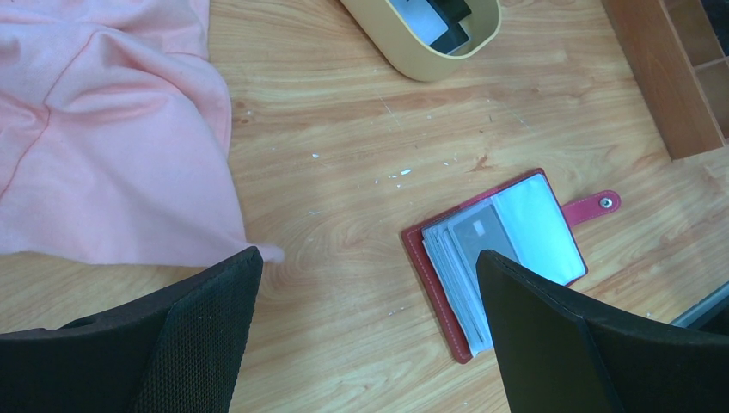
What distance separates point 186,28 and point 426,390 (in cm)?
27.5

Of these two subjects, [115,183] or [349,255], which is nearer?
[115,183]

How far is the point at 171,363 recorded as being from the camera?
0.084 metres

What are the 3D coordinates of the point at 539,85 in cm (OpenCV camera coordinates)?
(16.6, -12.3, 36.4)

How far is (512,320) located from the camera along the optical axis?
0.114m

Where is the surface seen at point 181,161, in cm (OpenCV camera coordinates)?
(-9.6, -2.5, 18.7)

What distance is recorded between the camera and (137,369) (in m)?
0.072

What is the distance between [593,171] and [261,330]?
0.344 metres

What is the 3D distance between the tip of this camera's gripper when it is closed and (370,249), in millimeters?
110

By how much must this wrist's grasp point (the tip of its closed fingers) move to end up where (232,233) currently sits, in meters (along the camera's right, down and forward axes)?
(-0.066, -0.007, 0.029)

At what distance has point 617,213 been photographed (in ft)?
1.219

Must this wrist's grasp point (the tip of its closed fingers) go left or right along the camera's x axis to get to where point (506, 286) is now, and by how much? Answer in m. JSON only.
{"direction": "right", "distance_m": 0.044}

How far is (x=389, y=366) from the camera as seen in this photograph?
24.7cm

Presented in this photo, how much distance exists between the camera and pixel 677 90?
40.4 centimetres

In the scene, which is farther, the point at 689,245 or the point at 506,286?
the point at 689,245

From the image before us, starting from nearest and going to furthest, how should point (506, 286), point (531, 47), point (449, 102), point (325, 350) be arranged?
point (506, 286) → point (325, 350) → point (449, 102) → point (531, 47)

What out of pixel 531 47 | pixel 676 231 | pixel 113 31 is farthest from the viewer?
pixel 676 231

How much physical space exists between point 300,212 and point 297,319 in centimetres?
6.8

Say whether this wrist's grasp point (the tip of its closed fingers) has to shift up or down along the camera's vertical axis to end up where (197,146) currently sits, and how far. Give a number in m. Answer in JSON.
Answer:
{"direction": "up", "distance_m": 0.052}

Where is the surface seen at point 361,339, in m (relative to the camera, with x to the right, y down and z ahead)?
(-0.006, 0.085, 0.243)

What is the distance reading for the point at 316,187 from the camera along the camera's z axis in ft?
0.828

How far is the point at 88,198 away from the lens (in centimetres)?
18.9

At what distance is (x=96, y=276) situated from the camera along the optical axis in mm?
194

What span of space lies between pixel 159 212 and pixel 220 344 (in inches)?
3.83

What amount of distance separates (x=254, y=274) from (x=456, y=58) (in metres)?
0.214

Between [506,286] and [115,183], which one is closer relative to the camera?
[506,286]

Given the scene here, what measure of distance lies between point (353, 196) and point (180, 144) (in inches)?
4.51
